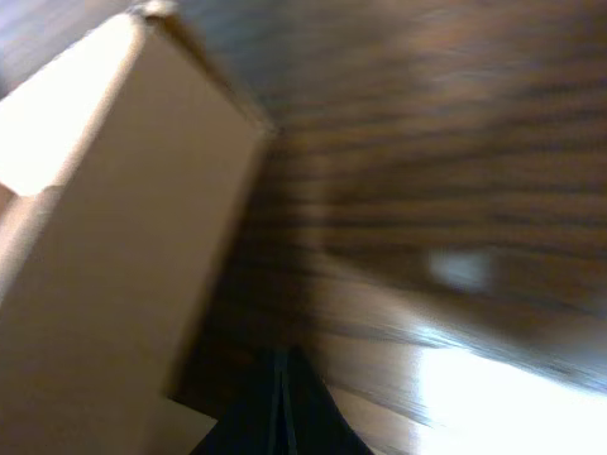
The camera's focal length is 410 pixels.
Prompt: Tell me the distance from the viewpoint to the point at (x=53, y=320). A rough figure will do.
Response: 0.07 meters

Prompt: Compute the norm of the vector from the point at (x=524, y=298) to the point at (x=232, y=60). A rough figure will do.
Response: 0.10 meters

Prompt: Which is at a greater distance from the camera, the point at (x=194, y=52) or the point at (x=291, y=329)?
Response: the point at (x=291, y=329)

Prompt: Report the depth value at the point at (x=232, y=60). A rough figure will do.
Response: 0.13 meters

